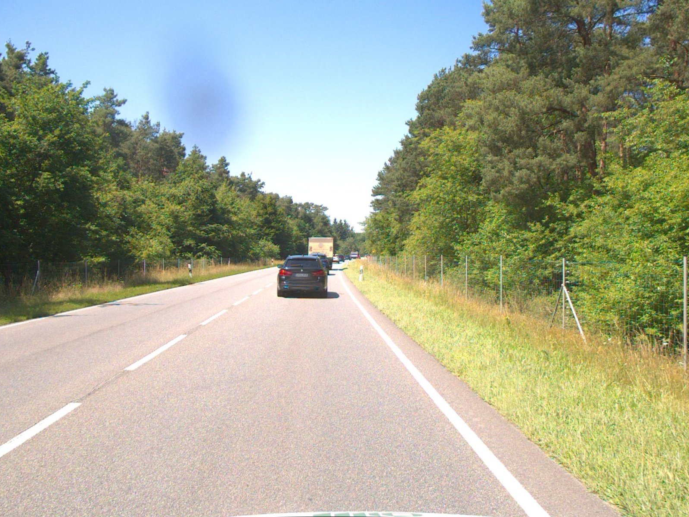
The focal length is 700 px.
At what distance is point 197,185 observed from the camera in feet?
252

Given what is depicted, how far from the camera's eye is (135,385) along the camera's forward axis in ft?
26.6

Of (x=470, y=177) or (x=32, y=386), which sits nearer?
(x=32, y=386)

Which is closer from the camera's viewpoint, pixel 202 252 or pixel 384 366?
pixel 384 366

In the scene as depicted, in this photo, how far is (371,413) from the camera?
22.3 ft

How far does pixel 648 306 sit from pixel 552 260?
1338cm

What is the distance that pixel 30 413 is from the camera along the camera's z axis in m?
6.56

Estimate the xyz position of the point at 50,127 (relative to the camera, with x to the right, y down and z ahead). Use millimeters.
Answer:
(-13455, -5714, 31480)

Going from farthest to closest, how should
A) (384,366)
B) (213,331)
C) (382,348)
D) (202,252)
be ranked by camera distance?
(202,252), (213,331), (382,348), (384,366)

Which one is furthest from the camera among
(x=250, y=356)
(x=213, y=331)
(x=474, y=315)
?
(x=474, y=315)

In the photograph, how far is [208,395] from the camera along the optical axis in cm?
761

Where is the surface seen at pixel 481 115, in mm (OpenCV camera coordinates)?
(6213, -6207, 31753)

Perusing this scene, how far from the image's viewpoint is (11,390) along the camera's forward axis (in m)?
7.58

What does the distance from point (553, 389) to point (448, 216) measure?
32407mm

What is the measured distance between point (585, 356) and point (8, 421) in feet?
24.7

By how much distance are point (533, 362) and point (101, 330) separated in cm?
864

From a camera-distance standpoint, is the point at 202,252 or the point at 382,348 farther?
the point at 202,252

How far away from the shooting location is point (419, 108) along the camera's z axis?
221 feet

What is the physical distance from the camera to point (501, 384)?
7753 millimetres

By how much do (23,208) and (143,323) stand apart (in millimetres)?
20761

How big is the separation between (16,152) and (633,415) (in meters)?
29.3

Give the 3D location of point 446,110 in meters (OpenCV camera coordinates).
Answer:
(9.13, -12.64, 62.21)

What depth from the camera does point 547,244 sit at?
1256 inches
